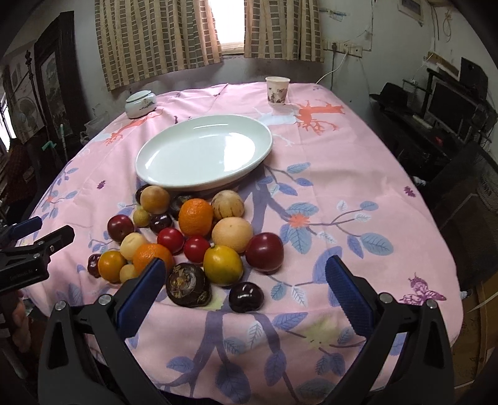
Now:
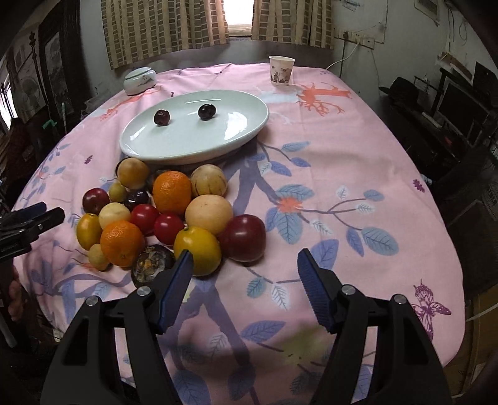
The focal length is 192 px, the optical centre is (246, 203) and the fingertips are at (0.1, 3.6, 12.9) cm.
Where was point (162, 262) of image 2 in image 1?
[193, 278]
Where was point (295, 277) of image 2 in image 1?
[310, 280]
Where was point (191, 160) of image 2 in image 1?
[209, 186]
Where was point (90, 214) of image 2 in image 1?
[117, 239]
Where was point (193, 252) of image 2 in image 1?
[224, 266]
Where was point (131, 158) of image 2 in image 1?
[151, 186]
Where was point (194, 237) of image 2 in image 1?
[221, 254]
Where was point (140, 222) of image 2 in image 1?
[167, 244]
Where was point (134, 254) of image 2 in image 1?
[167, 272]
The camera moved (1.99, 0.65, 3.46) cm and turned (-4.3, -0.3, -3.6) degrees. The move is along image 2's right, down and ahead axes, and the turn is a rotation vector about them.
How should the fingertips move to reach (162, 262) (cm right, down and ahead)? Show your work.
Same point in image 1: (193, 278)
Lens distortion: too large to triangulate
Depth by eye ≈ 14.1 cm
Right of the camera ≈ -6.8 cm
Down from the camera ≈ 4.8 cm
Offset = (right, down, depth) - fingertips = (-6.8, 4.8, 14.1) - (0.1, 3.6, 12.9) = (-6.9, 1.2, 1.2) cm
Between the fingers? no
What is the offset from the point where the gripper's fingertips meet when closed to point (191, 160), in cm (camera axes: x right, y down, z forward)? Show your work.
Same point in image 1: (209, 186)
Lens distortion: too large to triangulate
Depth by eye ≈ 22.0 cm
Right of the camera ≈ -6.6 cm
Down from the camera ≈ -5.2 cm
Offset = (right, down, depth) - fingertips = (-6.6, -5.2, 22.0) - (0.1, 3.6, 12.9) = (-6.7, -8.8, 9.1) cm
Between the fingers? no
